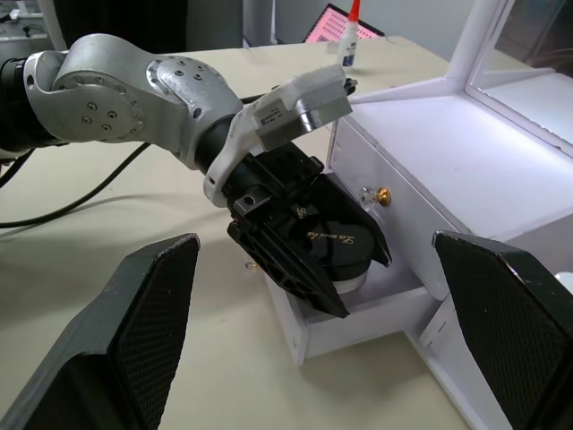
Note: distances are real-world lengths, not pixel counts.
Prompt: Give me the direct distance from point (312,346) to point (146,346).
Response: ~18.0 centimetres

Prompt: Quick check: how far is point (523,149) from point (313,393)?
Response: ~22.3 centimetres

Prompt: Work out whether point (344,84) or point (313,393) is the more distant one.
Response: point (313,393)

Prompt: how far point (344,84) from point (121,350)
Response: ~13.9 centimetres

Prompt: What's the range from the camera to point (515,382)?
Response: ~6.9 centimetres

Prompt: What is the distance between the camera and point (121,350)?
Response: ~5.8 centimetres

